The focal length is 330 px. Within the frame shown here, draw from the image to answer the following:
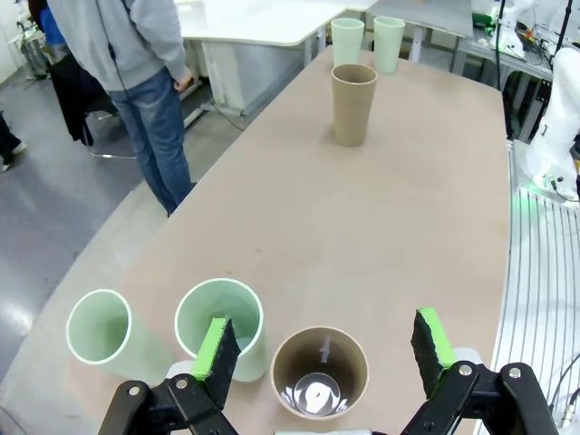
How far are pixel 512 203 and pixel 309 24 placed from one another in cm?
102.6

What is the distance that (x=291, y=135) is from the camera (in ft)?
2.341

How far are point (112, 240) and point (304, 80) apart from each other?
1.397 m

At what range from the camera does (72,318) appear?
29.9 centimetres

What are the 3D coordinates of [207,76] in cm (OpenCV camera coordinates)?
(-73.9, -128.3, 262.2)

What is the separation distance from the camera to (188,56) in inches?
98.59

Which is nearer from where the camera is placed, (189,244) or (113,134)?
(189,244)

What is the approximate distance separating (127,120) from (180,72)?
1.160ft

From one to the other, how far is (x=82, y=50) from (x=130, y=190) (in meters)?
1.146

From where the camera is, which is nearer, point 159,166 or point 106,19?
point 106,19

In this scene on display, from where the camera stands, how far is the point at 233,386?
402 mm

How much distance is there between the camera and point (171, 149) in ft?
4.297

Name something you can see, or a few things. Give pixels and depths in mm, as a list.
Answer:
- brown cup (319, 372): 396 mm

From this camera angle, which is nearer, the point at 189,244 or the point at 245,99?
the point at 189,244

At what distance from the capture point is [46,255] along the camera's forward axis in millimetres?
1617

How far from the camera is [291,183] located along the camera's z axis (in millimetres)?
622

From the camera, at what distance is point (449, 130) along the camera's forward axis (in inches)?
28.07

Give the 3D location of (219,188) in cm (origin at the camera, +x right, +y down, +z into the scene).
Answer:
(-13.9, -6.7, 62.4)
